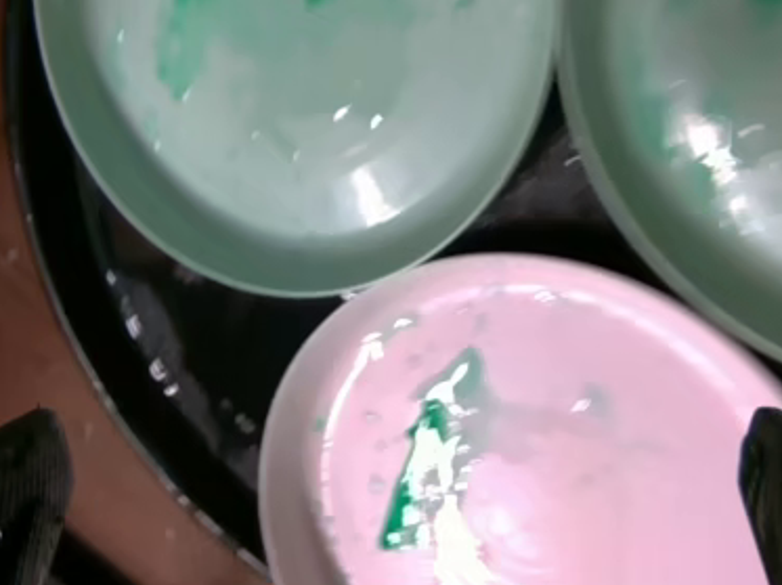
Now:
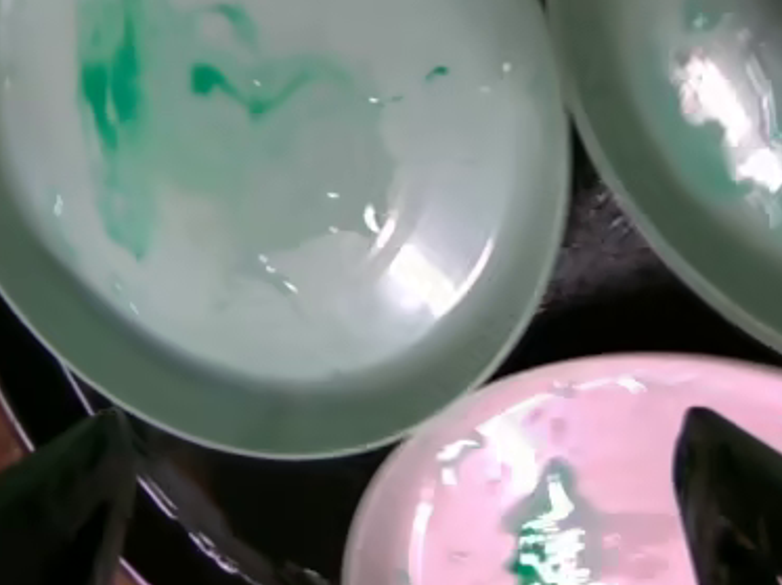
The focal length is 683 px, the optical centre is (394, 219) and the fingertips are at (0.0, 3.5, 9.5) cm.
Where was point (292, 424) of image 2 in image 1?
[264, 266]
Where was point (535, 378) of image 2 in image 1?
[473, 268]
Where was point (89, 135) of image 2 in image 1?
out of view
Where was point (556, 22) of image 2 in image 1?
out of view
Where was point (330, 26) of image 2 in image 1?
out of view
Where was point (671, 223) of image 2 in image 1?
[611, 164]
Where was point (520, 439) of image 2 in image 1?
[448, 325]
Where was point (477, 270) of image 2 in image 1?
[447, 174]
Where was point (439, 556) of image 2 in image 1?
[354, 413]
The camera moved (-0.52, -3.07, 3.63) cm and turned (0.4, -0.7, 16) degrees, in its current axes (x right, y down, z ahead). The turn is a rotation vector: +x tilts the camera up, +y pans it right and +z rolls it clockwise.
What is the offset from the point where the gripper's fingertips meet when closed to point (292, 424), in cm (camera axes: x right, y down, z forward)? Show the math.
Match in image 1: (264, 266)
Lens distortion: small
With the camera's turn undone = (264, 266) rotated by (-0.4, 0.7, -16) degrees = (291, 303)
Shift in y = 303 − 424 = -121 px
Pixels from centre = 303 − 219 = 84 px
Depth = (focal length × move down − pixels from centre × move ahead) ÷ shift = (683 × (-3.07) − 84 × 3.63) ÷ (-121) = (-2096.81 − 304.92) ÷ (-121) = -2401.73 ÷ (-121) = 19.8 cm
Right of the camera = (x − centre x) × depth ÷ focal length = (292 − 394) × 19.8 ÷ 683 = -3.0 cm
Down from the camera = (y − centre y) × depth ÷ focal length = (424 − 219) × 19.8 ÷ 683 = 5.9 cm
From the fingertips = (right, down, depth) − fingertips = (-3.0, 5.9, 19.8) − (0.0, 3.5, 9.5) = (-3.0, 2.4, 10.3) cm
Is that point where the fingertips would close? no
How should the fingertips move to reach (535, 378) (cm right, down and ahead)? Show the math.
Match in image 1: (473, 268)
Lens distortion: small
With the camera's turn undone = (473, 268) rotated by (-0.4, 0.7, -16) degrees = (493, 248)
Shift in y = 248 − 378 = -130 px
Pixels from centre = 248 − 219 = 29 px
Depth = (focal length × move down − pixels from centre × move ahead) ÷ shift = (683 × (-3.07) − 29 × 3.63) ÷ (-130) = (-2096.81 − 105.27) ÷ (-130) = -2202.08 ÷ (-130) = 16.9 cm
Right of the camera = (x − centre x) × depth ÷ focal length = (535 − 394) × 16.9 ÷ 683 = 3.5 cm
Down from the camera = (y − centre y) × depth ÷ focal length = (378 − 219) × 16.9 ÷ 683 = 3.9 cm
From the fingertips = (right, down, depth) − fingertips = (3.5, 3.9, 16.9) − (0.0, 3.5, 9.5) = (3.5, 0.4, 7.4) cm
Is that point where the fingertips would close? no
